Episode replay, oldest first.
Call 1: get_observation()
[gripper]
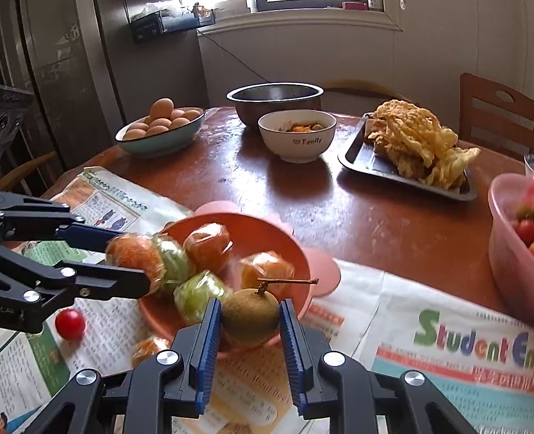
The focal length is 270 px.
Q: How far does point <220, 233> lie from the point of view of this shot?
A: 22.5 centimeters
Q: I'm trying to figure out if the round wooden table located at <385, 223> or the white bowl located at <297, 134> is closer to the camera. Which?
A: the round wooden table
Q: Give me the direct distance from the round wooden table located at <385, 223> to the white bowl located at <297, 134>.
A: 15.6 centimeters
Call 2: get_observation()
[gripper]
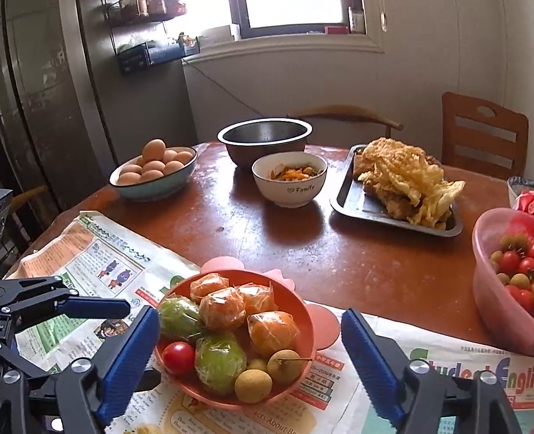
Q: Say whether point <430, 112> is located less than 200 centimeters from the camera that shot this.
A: yes
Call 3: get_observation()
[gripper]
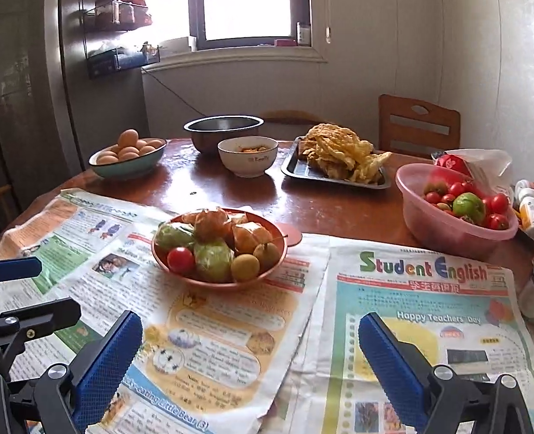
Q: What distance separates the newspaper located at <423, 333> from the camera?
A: 21.3 centimeters
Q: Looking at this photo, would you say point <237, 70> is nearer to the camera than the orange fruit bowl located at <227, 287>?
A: no
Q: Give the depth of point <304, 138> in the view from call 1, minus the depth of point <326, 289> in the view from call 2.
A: 6.1 centimeters
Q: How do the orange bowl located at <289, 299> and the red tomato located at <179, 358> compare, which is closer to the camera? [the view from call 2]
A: the red tomato
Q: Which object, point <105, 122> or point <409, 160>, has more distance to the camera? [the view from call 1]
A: point <105, 122>
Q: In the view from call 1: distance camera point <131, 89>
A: 80.1 centimeters
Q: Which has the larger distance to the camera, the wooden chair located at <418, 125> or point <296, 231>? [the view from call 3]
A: the wooden chair located at <418, 125>
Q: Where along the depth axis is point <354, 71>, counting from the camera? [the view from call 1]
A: 100.3 centimeters
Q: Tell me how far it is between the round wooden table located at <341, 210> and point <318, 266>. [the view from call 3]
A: 14.4 centimeters
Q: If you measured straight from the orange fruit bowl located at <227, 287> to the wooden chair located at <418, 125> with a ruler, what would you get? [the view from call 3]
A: 119.3 centimeters
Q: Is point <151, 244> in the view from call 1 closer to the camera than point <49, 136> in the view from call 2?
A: yes
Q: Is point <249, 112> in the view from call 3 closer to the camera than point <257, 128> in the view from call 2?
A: no
